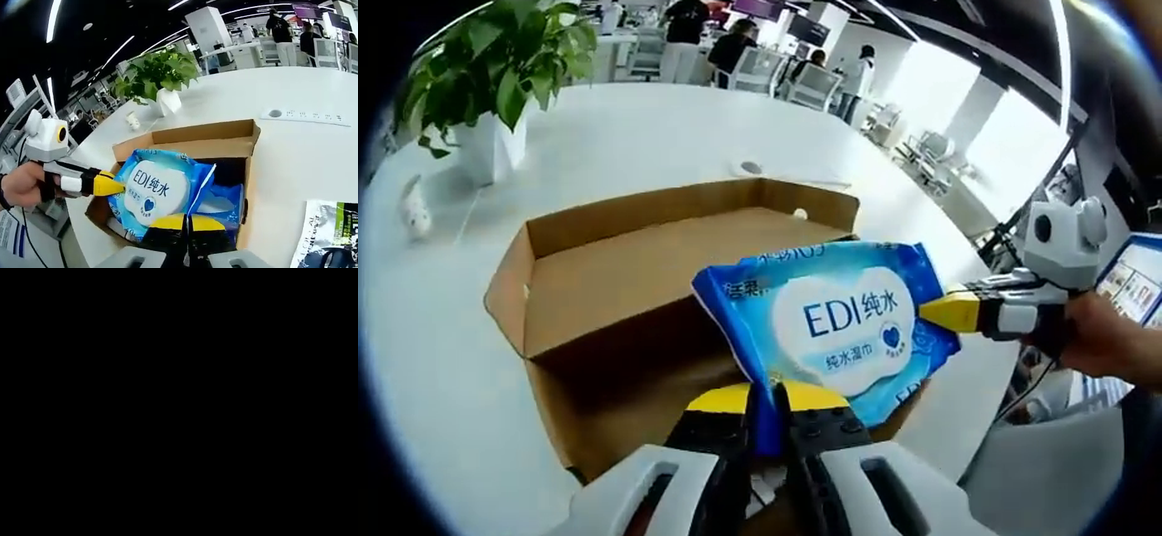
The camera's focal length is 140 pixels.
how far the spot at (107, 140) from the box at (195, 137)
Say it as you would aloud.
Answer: Sixty-seven centimetres
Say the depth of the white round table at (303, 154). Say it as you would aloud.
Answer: Twenty-one centimetres
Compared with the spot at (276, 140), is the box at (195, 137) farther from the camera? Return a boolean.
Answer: True
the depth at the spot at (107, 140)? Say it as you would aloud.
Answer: Eighty-two centimetres
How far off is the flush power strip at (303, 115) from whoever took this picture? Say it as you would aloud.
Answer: Twenty-eight centimetres
